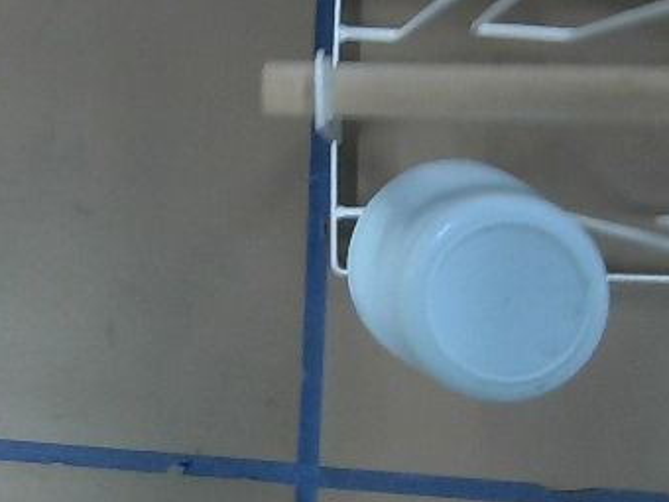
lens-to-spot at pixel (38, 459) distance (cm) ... 42
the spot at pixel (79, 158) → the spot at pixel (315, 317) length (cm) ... 13
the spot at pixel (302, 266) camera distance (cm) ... 41
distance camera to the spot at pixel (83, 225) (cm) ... 41
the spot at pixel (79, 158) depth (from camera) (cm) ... 41
